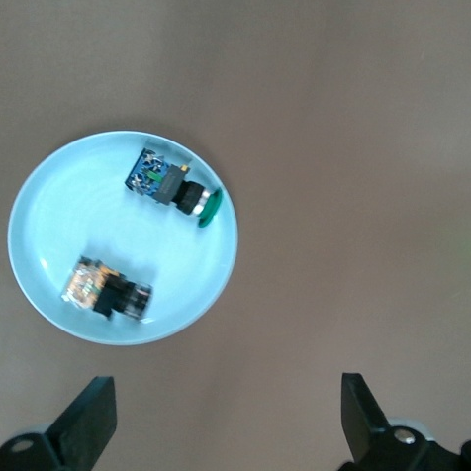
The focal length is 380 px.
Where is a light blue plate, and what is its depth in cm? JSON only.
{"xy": [57, 200], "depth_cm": 31.2}
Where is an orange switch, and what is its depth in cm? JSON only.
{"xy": [104, 288], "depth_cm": 31.5}
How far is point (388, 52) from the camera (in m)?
0.401
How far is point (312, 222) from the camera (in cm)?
40.5
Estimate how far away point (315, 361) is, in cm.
44.0
